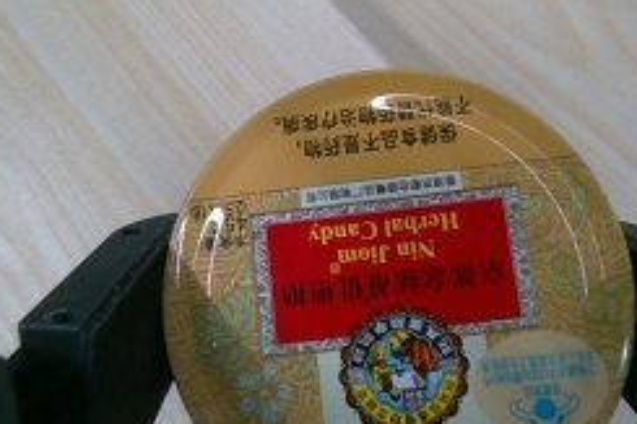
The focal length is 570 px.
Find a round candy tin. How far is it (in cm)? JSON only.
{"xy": [401, 277], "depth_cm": 7.7}
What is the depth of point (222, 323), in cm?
7.8
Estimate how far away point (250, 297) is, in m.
0.078
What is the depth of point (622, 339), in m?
0.077
